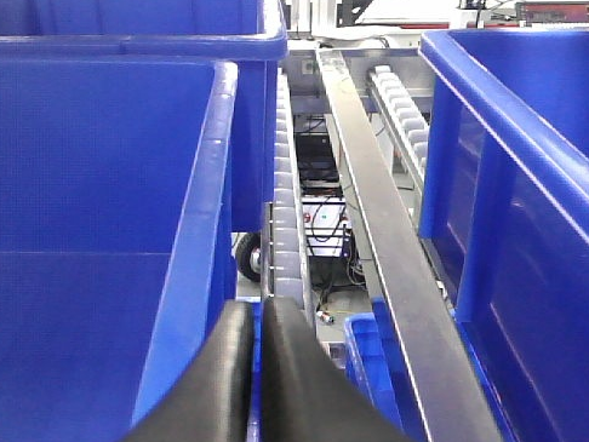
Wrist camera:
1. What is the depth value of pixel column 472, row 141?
15.3 in
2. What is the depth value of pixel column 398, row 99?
33.1 in
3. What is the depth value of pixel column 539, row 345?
12.6 in
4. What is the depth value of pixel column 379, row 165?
23.9 in
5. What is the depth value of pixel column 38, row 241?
18.3 in
